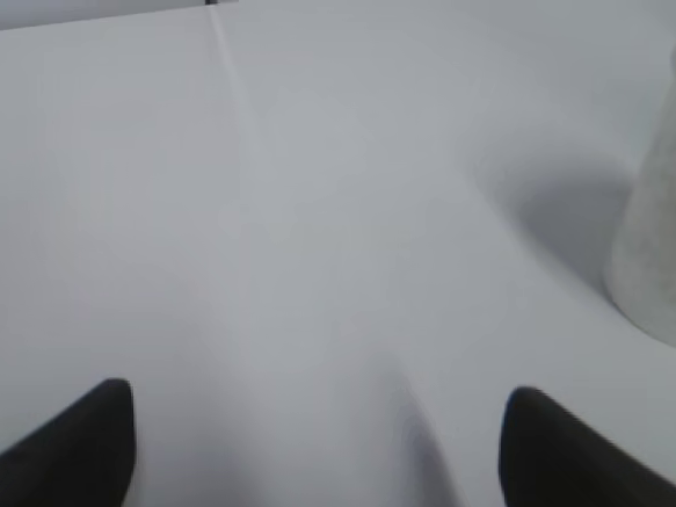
what in-plane offset gets the end effector aligned with the cup at (655, 261) in the wrist cam view
Use a full sentence. -> The offset is 0.099 m to the right and 0.011 m up.
Forward gap along the gripper's axis between gripper tips and the cup at (655, 261)? Tell me briefly. -> 0.059 m or so.
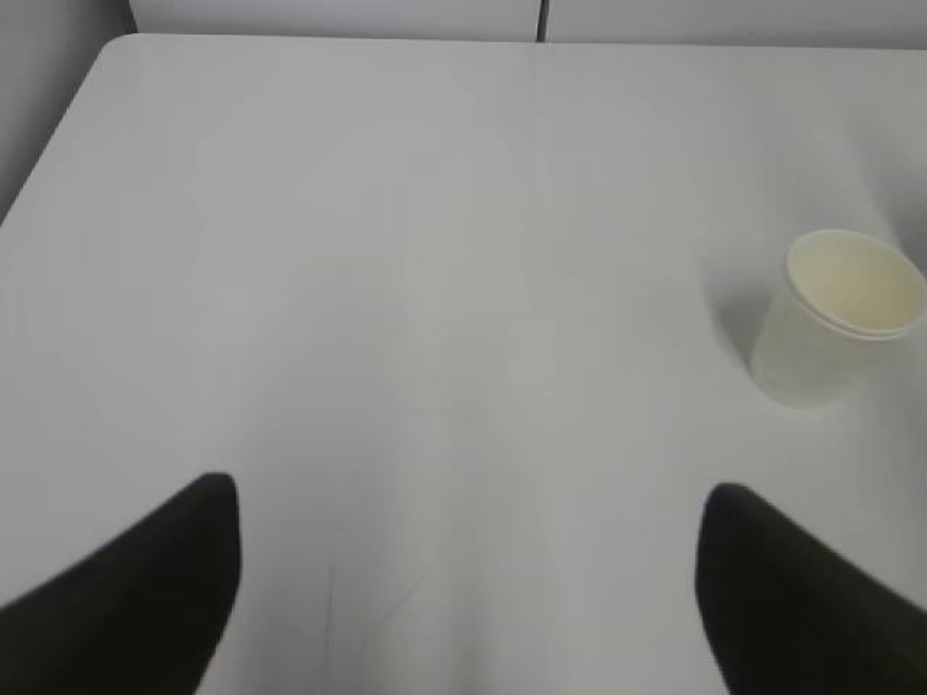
Forward gap along the gripper's axis between gripper tips and the pale yellowish paper cup at (836, 320)? Tell me briefly. -> 0.227 m or so.
